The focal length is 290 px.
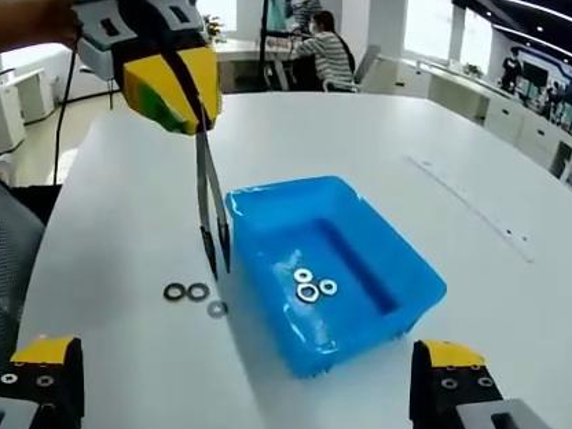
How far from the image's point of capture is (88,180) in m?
0.349

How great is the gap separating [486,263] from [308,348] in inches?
10.66

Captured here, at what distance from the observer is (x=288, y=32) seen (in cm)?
165.4

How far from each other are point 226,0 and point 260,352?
4.536 meters

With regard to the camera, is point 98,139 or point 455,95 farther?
point 455,95

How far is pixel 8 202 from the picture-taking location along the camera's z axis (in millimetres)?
213

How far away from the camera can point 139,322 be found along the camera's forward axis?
0.194 metres

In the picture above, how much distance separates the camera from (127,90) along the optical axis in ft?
0.398

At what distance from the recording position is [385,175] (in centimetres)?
43.1

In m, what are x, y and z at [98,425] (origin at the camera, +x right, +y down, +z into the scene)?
(-0.115, 0.138, 0.120)

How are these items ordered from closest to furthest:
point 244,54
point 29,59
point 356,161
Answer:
1. point 356,161
2. point 244,54
3. point 29,59

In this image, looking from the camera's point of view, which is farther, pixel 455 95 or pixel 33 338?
pixel 455 95

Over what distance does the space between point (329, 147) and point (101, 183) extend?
0.370 meters

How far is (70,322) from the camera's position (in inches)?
6.97

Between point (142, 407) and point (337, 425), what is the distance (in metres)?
0.127

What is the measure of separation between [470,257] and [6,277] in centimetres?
51.0

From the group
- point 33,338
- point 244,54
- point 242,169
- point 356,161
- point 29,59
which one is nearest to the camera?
point 33,338

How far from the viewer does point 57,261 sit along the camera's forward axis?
22.4 cm

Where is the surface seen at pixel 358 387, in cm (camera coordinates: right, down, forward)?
(5.4, 12.0, 17.4)

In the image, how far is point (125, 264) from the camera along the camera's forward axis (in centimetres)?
23.9

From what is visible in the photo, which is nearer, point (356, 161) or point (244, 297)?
point (244, 297)

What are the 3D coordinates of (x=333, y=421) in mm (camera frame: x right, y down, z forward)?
(35, 133, 153)

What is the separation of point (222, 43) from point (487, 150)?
288.1cm
